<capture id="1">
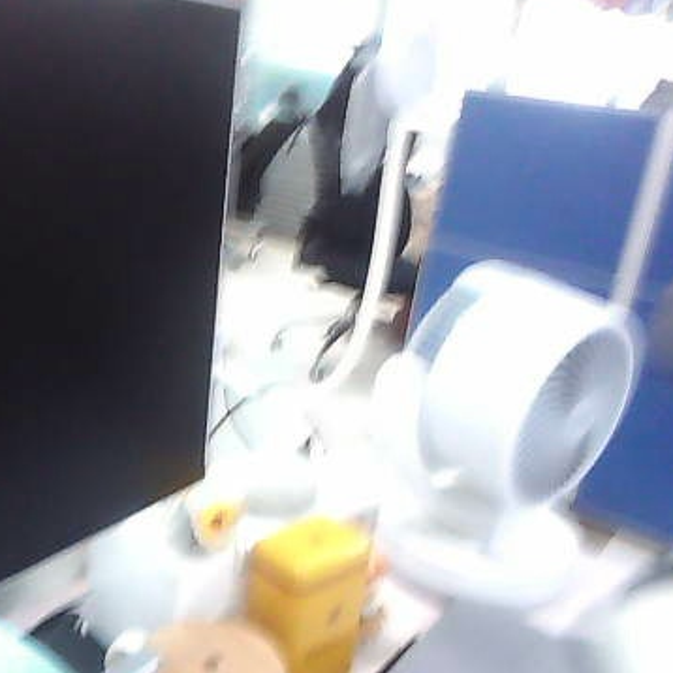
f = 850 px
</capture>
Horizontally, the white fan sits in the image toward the right.
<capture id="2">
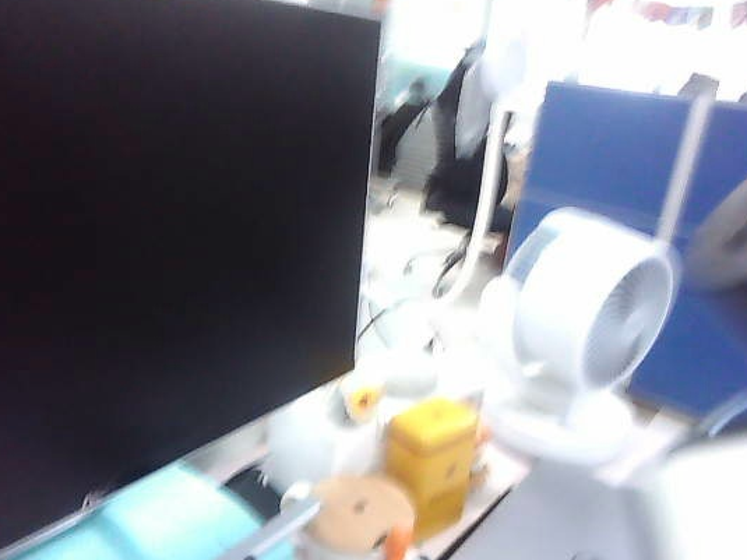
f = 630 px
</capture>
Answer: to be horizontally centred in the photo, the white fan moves left.
